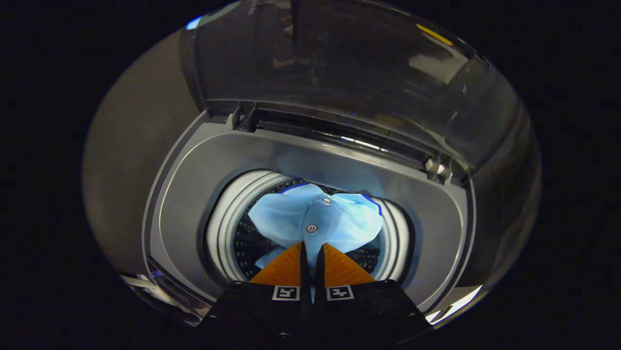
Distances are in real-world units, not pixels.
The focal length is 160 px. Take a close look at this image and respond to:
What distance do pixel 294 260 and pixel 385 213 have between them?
15.4cm

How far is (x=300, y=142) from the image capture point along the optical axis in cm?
16.0

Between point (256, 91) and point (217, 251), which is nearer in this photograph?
point (256, 91)

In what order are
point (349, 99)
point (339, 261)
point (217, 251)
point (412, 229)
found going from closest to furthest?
point (339, 261) < point (349, 99) < point (217, 251) < point (412, 229)

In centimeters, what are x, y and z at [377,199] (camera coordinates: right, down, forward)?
(8.9, 3.6, 21.1)

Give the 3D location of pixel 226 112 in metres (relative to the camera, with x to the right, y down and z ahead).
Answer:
(-0.121, -0.101, 0.169)

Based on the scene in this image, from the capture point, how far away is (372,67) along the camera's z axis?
94 mm

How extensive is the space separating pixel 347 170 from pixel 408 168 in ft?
0.249

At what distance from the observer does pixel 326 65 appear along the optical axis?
0.337 feet

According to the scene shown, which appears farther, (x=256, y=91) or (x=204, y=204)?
(x=204, y=204)

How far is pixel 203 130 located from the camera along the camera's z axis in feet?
0.514

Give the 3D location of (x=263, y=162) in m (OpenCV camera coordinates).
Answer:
(-0.068, -0.024, 0.199)

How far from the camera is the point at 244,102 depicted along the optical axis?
0.505 ft

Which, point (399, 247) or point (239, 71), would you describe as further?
point (399, 247)

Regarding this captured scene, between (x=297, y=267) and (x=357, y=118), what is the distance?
0.553ft

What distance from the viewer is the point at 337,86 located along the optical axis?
12.2 centimetres

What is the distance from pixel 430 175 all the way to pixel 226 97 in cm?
28.4

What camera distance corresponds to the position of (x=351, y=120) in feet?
0.512

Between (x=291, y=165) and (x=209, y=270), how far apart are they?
0.201 meters

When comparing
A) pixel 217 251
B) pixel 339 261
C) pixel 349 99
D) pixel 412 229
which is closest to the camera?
pixel 339 261

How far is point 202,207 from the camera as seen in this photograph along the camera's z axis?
0.163 m

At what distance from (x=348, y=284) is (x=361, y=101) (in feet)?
0.568

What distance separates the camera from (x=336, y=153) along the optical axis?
15.9cm
